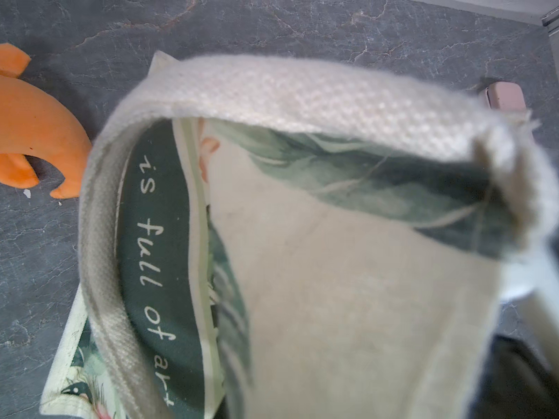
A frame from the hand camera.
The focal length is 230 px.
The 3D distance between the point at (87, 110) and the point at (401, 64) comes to 482 mm.
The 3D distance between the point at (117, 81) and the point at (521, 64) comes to 742 mm.
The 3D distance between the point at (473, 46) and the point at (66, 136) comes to 676 mm.
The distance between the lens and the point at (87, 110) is 271 mm.
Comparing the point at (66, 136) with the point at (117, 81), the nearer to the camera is the point at (66, 136).
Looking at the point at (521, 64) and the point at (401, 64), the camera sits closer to the point at (401, 64).
